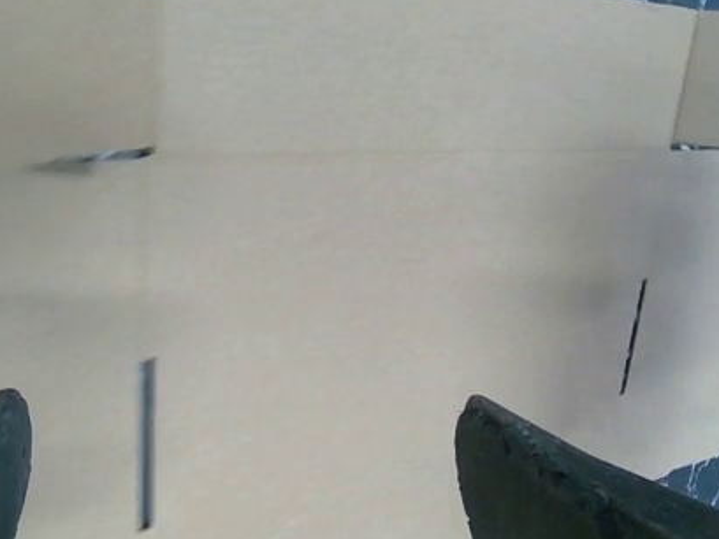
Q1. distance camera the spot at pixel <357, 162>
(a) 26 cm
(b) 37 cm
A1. a

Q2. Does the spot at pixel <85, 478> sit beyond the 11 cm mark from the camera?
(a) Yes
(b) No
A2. a

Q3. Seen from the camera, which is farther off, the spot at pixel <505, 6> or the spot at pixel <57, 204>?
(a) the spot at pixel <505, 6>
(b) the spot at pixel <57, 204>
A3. a

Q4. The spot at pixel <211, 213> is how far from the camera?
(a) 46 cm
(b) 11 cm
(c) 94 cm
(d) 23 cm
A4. d

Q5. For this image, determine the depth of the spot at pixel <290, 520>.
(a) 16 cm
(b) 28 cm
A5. b

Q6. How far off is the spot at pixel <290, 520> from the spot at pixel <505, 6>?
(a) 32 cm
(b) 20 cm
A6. b

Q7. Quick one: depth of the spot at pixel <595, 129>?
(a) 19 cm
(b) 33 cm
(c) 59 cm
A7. b

